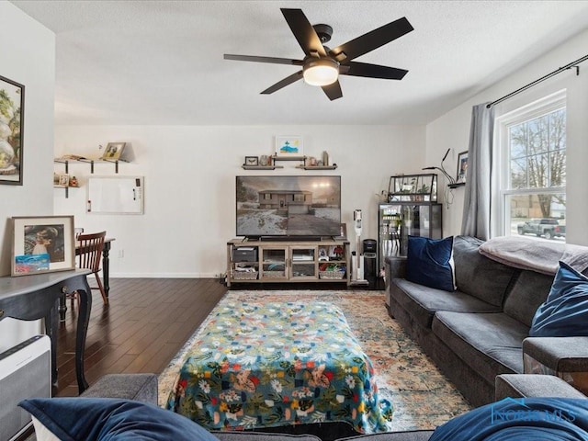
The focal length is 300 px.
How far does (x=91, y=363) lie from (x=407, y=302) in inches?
101

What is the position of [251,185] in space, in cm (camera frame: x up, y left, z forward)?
(55, 67, 468)

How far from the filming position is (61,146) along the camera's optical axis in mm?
4855

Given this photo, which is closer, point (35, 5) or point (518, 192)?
point (35, 5)

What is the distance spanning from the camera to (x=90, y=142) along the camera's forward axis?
4848 mm

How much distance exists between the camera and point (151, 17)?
208 cm

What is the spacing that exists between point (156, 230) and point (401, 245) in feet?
12.8

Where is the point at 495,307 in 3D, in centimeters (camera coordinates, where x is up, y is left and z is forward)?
(-66, -153, 228)

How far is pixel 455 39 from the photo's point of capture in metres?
2.35

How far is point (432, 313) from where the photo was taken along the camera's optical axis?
2189 mm

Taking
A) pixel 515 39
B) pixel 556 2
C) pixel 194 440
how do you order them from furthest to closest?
pixel 515 39 → pixel 556 2 → pixel 194 440

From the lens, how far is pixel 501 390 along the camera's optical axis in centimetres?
100

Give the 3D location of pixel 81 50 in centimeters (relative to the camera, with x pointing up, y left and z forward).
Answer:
(143, 178, 252)

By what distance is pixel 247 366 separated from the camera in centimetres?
145

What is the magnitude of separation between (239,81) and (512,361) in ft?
10.4

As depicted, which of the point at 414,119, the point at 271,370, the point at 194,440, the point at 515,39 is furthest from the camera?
the point at 414,119

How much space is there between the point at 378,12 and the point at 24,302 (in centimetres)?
272

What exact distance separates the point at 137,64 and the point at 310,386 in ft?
9.83

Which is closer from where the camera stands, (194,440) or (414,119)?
(194,440)

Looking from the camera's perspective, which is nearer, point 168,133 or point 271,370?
point 271,370

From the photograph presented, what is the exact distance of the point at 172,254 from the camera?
16.0 feet

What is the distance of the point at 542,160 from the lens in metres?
2.71

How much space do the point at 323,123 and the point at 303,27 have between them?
3091 millimetres
